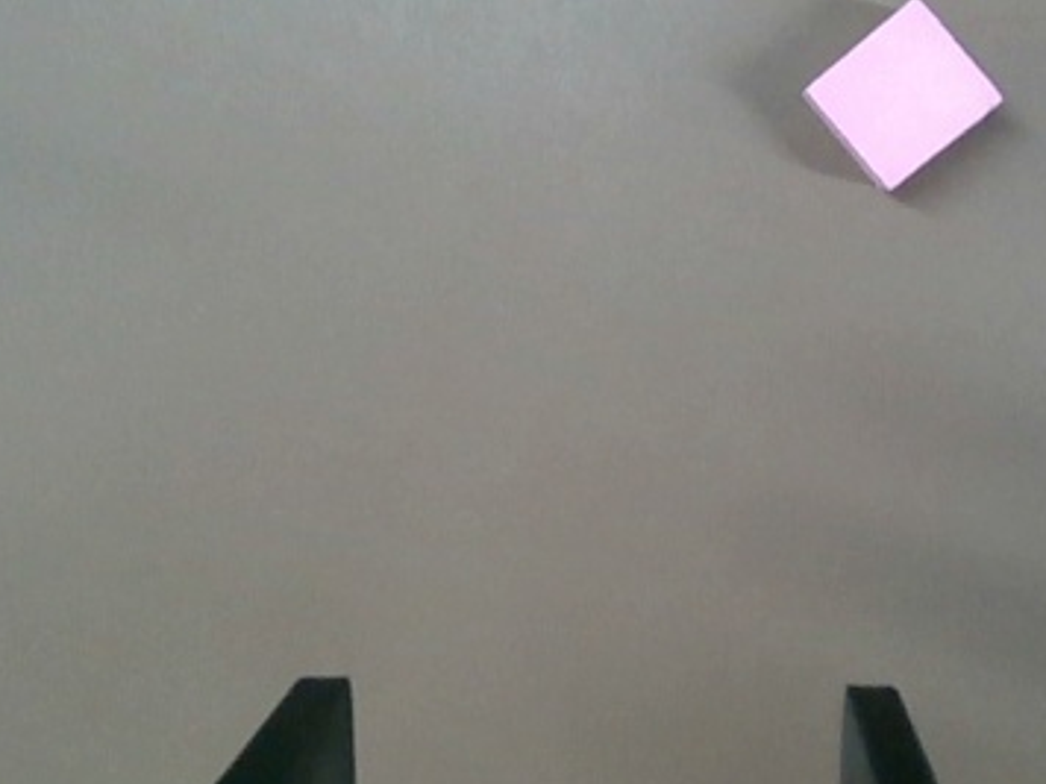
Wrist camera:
Is the pink block seen at (903,92) narrow enough for fingers limited to a 8.7 centimetres opening?
Yes
Assuming the camera doesn't move, which way should the pink block seen at (903,92) be pushed sideways so it sits in the horizontal centre of the image?
left
